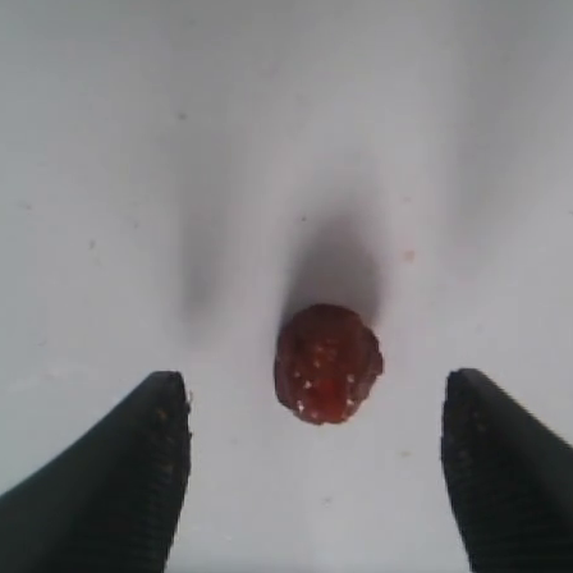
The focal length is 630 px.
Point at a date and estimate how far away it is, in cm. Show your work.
Pixel: (326, 362)
Endpoints: (328, 303), (328, 423)
Apparent size = 423 - 303 = 120 px
Actual size ≈ 2.5 cm
Distance from the camera = focal length * actual size / apparent size = 630 * 2.5 / 120 = 13.1 cm
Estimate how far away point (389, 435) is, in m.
0.149
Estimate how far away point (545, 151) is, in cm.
14.3
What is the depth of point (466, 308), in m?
0.146
